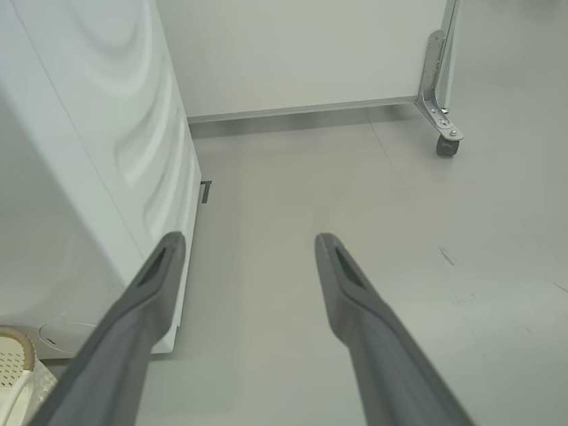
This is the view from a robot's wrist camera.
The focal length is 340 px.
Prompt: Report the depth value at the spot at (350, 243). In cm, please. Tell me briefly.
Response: From where the picture was taken, the spot at (350, 243) is about 67.8 cm away.

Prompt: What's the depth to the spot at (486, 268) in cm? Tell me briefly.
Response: The spot at (486, 268) has a depth from the camera of 62.3 cm.

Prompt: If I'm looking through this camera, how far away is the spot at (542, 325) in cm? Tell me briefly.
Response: The camera is separated from the spot at (542, 325) by 53.7 cm.

